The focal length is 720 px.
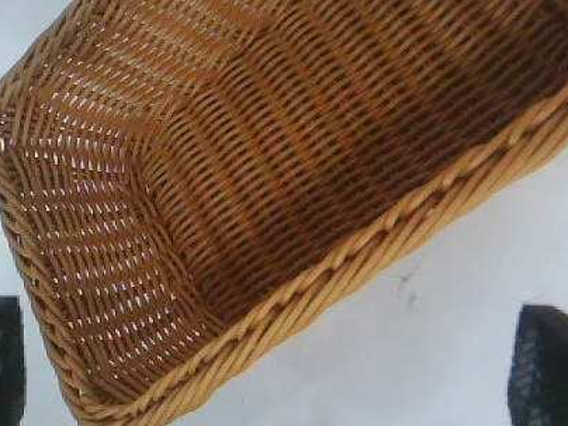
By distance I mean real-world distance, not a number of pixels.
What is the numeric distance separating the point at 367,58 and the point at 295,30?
0.043m

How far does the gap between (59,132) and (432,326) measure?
0.197 metres

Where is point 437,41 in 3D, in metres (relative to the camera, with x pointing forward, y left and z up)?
(0.315, -0.067, 0.075)

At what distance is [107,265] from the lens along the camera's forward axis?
13.64 inches

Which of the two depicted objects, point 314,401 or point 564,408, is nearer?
point 564,408

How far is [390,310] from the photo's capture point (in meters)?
0.323

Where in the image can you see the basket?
(447, 180)

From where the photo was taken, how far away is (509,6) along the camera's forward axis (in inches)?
11.80

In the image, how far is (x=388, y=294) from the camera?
0.324 meters

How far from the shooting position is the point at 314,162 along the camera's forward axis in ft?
1.123

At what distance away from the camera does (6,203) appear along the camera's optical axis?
12.92 inches

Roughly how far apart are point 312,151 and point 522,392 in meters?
0.231

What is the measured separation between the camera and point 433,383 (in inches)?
12.27

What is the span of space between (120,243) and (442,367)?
16.1cm

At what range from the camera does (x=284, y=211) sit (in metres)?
0.349

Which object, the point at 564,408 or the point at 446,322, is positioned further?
the point at 446,322

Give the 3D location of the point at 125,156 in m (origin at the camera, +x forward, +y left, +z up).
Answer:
(0.385, 0.084, 0.030)

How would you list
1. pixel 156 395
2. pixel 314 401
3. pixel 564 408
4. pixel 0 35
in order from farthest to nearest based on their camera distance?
pixel 0 35 > pixel 314 401 > pixel 156 395 > pixel 564 408
